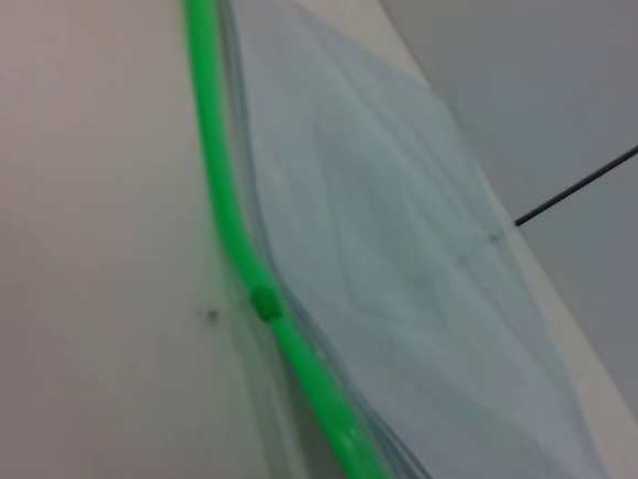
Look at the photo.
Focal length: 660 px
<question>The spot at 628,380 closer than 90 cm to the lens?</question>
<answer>yep</answer>
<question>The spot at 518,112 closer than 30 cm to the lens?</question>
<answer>nope</answer>
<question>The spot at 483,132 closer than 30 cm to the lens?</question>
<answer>nope</answer>
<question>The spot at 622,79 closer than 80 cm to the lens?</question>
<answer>yep</answer>
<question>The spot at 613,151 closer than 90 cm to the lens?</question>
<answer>yep</answer>
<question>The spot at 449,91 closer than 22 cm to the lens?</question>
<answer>nope</answer>
